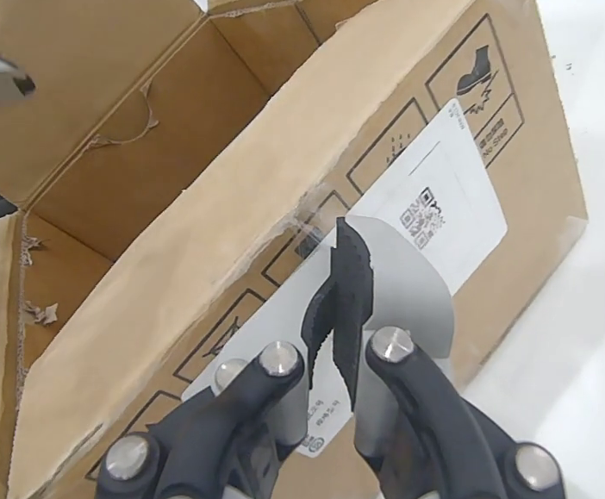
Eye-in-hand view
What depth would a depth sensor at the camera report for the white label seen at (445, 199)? ~15.0 centimeters
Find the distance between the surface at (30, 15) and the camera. ~27.3 centimeters
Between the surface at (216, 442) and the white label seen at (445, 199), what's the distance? ~11.6 centimeters
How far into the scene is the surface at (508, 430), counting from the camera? ~19.3 centimeters
